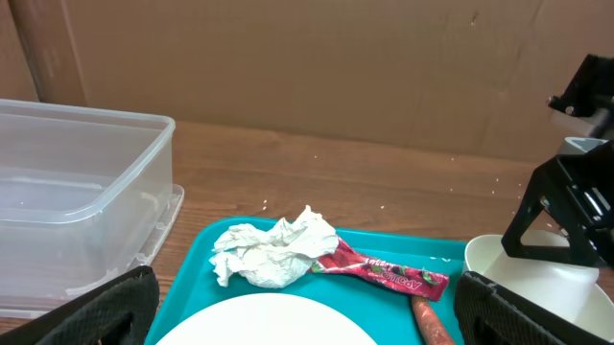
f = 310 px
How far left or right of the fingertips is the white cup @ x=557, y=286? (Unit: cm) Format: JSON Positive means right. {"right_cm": 19.3}
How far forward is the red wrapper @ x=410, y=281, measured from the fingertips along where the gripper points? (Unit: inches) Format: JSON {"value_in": 5.6}
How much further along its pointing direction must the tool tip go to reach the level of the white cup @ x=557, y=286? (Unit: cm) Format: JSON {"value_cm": 10.5}
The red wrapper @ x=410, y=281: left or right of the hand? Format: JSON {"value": "right"}
